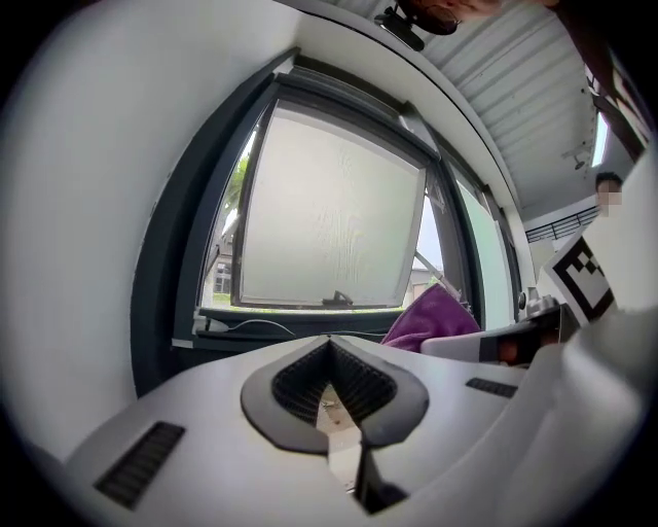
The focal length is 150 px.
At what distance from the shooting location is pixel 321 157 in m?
0.523

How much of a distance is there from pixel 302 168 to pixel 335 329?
1.756ft

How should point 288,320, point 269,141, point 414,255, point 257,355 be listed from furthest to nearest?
point 414,255, point 269,141, point 288,320, point 257,355

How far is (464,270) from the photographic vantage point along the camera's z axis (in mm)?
473

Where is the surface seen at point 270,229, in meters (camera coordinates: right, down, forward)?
(-0.193, -0.112, 0.505)

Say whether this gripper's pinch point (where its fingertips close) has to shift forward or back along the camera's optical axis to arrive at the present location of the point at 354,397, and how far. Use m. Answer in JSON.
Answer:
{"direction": "back", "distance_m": 0.035}

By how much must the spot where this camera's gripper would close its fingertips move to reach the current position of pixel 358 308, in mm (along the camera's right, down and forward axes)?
(122, 145, 530)

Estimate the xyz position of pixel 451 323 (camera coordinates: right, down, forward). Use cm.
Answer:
(14.2, 7.1, 14.3)

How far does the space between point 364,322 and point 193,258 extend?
0.289 metres

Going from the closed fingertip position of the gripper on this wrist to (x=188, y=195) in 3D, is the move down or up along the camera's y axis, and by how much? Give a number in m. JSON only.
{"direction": "up", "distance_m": 0.156}

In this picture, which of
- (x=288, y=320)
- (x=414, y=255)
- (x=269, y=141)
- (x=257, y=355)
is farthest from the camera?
(x=414, y=255)

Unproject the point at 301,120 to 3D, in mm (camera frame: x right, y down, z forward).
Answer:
(-98, -534, 465)

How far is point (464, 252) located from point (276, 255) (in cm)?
70.3

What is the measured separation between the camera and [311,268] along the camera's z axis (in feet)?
1.842

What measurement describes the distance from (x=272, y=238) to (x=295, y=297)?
0.227m

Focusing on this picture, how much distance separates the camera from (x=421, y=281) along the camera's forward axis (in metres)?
0.693

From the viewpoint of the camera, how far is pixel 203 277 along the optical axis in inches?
7.51

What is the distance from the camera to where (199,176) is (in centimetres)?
19.5

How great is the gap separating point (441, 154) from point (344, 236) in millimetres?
685

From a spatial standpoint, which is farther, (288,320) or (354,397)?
(288,320)

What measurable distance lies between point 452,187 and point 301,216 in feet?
2.211

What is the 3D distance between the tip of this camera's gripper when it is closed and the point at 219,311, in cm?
16.8

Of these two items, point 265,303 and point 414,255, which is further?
point 414,255

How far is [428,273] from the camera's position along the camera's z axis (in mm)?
648

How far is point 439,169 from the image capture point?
58.5 cm

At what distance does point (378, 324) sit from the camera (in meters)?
0.266

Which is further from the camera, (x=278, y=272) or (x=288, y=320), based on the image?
(x=278, y=272)
